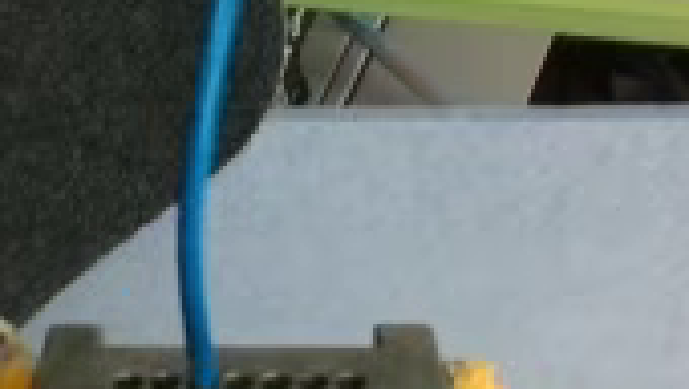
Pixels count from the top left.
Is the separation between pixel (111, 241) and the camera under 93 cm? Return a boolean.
true
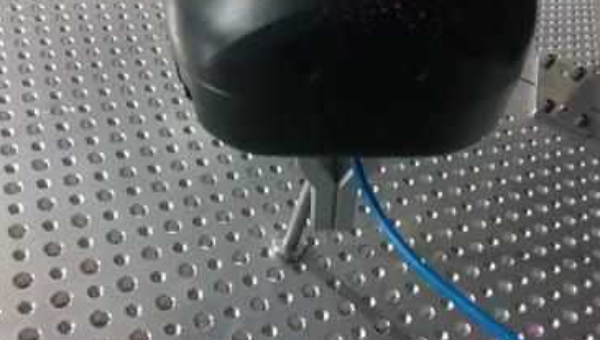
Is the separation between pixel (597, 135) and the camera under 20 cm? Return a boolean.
false
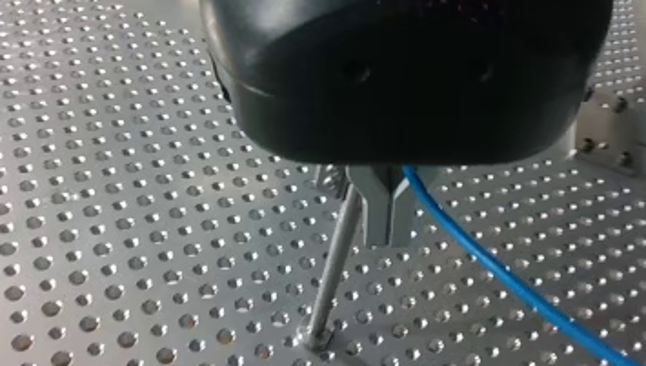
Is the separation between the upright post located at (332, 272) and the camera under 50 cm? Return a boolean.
true
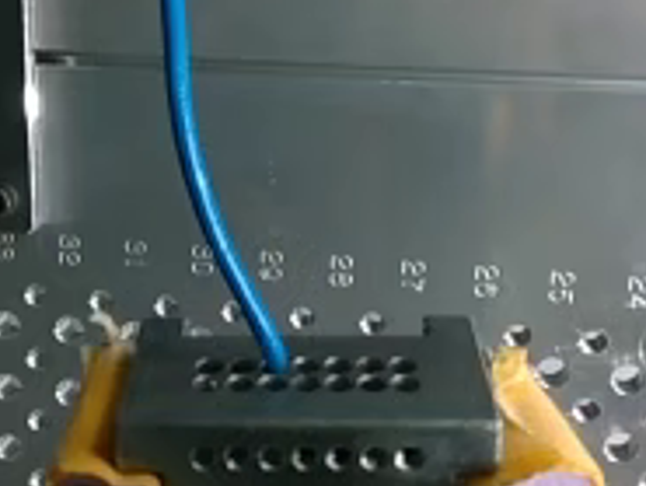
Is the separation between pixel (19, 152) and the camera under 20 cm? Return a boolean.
false
